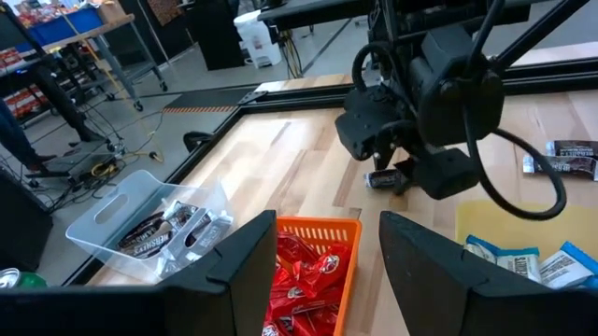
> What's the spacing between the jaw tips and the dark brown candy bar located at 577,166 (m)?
roughly 0.386 m
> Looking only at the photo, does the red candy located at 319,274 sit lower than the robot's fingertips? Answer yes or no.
yes
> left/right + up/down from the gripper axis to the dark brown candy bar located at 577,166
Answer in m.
right: 0.306 m / down: 0.057 m
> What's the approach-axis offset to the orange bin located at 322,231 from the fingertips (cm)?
roughly 19.2 cm
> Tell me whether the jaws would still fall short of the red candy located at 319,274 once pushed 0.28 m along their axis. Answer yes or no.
no
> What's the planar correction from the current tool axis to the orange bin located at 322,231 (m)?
right: 0.012 m / down: 0.120 m
